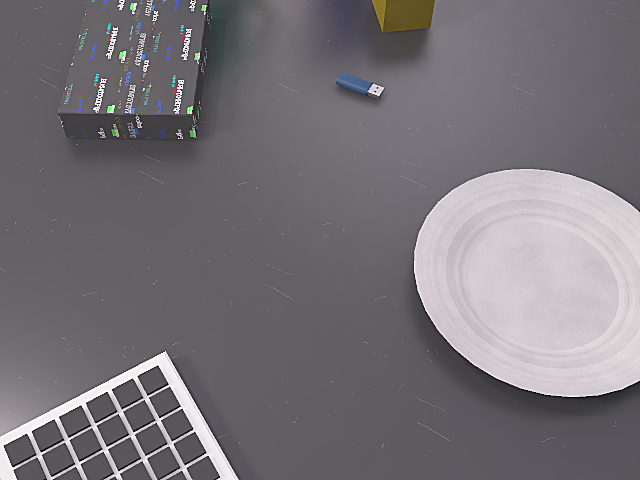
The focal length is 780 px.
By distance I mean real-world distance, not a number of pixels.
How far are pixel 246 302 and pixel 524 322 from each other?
21.0 centimetres

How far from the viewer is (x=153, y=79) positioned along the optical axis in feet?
2.261

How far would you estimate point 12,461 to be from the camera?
1.657ft

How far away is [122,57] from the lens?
705mm

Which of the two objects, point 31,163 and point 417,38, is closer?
point 31,163

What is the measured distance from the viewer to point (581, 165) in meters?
0.681

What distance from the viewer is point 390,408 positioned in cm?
54.9

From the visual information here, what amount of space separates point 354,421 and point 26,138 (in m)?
0.384

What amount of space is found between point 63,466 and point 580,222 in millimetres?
431

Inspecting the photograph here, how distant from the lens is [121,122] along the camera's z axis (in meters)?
0.673

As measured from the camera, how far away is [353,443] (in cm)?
53.4

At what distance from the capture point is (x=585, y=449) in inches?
21.03

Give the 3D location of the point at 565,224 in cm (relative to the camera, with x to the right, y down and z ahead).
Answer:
(20.0, -1.3, 63.7)

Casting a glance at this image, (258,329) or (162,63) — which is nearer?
(258,329)

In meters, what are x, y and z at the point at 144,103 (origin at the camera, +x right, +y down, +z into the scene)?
(-0.151, -0.117, 0.672)

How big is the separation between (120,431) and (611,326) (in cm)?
36.2

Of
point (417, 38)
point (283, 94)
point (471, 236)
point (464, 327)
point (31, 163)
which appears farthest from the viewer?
point (417, 38)
